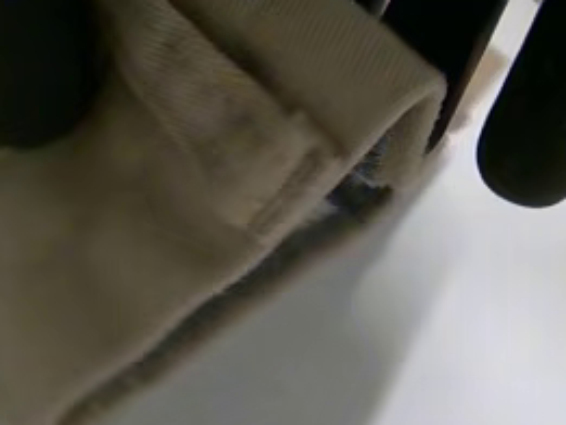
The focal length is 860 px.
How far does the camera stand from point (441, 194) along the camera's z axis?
259 millimetres

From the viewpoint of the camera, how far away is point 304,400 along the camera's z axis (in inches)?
6.44

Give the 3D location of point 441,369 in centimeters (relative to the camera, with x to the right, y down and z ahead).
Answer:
(3.6, 3.5, 19.4)

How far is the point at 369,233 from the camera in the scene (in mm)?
212

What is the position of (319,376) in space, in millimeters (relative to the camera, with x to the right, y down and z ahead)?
(7, 32, 171)

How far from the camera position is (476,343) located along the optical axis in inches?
8.23

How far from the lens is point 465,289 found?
0.742 feet

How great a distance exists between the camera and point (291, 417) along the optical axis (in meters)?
0.16

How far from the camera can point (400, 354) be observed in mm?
190

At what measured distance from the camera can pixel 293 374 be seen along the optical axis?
0.17 meters

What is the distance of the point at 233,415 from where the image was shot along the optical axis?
0.496 feet
